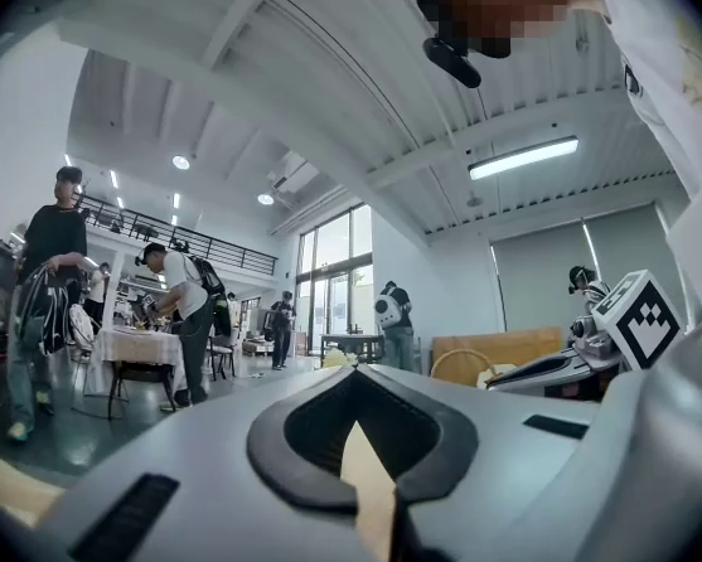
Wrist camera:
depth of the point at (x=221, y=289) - 1.46m
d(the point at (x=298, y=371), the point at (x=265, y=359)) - 1.33m
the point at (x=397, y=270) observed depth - 3.79m
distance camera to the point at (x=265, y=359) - 4.20m
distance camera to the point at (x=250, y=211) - 5.90m
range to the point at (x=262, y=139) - 3.84m
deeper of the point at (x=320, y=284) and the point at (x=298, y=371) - the point at (x=320, y=284)
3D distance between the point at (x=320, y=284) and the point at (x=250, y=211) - 3.63m
